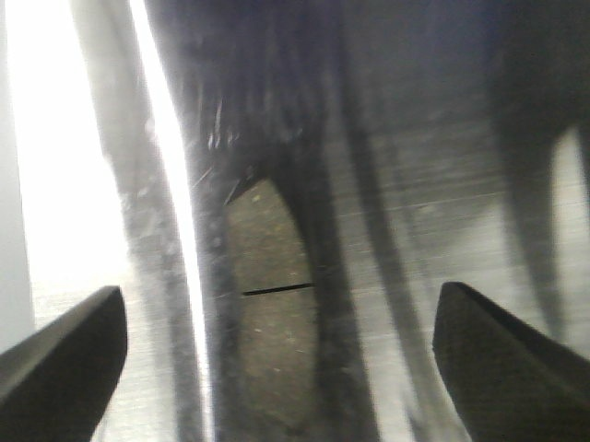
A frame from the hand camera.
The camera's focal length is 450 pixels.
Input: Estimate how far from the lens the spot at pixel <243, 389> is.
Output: The spot at pixel <243, 389> sits about 20.7 cm away.
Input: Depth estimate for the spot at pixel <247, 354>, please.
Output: The spot at pixel <247, 354> sits about 20.9 cm away.
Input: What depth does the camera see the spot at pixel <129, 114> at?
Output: 21.9 cm, roughly.
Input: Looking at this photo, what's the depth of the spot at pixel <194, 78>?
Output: I'd say 22.4 cm.
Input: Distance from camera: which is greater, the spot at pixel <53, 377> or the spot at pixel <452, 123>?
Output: Probably the spot at pixel <452, 123>.
